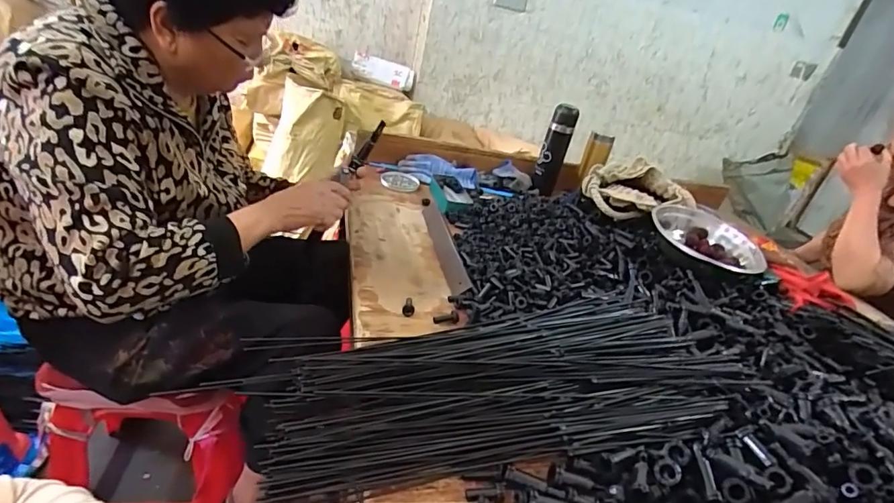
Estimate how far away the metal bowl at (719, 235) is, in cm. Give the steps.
Opposite edges: (656, 228), (762, 252)
Physical size: about 22.5 cm
Apparent size = sqrt((762 - 656)^2 + (252 - 228)^2) = 109 px
Focal length: about 480 px
Depth = focal length * physical size / apparent size = 480 * 22.5 / 109 = 99.1 cm
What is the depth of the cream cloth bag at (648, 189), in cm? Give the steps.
Opposite edges: (580, 187), (696, 205)
Physical size: about 27.3 cm
Apparent size = sqrt((696 - 580)^2 + (205 - 187)^2) = 117 px
Depth = focal length * physical size / apparent size = 480 * 27.3 / 117 = 112.0 cm
